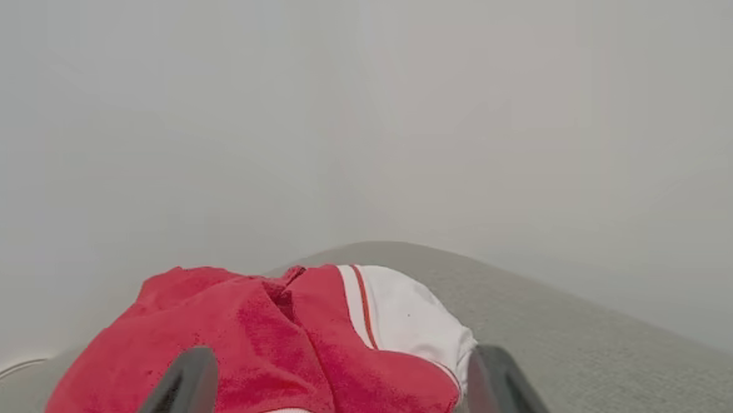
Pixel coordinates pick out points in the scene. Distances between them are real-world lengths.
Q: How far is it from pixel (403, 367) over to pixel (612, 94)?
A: Just about 0.313 meters.
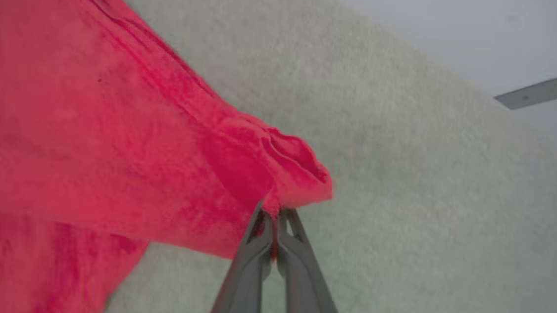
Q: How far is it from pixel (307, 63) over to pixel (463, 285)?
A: Just about 0.223 meters.
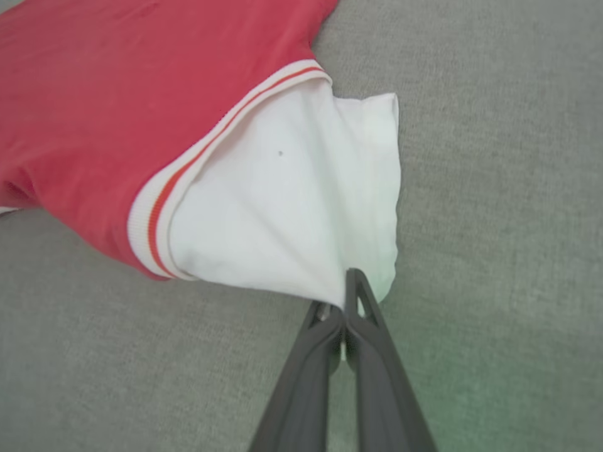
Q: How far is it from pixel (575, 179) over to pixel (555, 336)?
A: Just about 0.076 meters.
